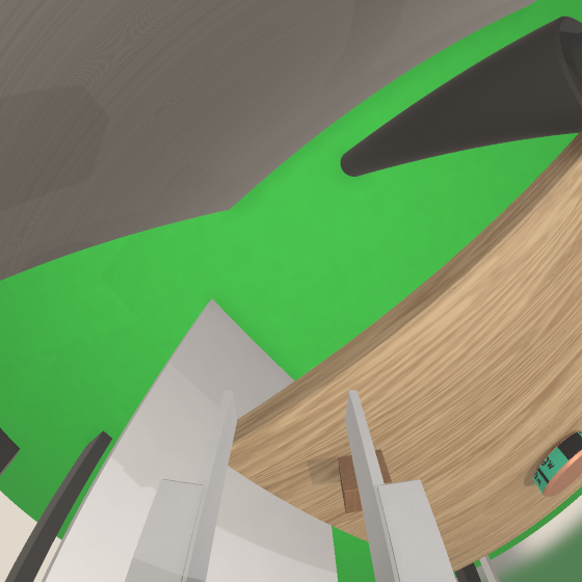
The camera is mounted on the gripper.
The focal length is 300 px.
The camera depth at the point at (51,323) is 108 cm.
The point at (185,351) sits 71 cm from the camera.
The distance separating the point at (513,219) and the can at (560,466) is roughly 28 cm.
The camera depth at the can at (560,466) is 19 cm.
The distance from the camera to the point at (425,123) comes out to 31 cm.
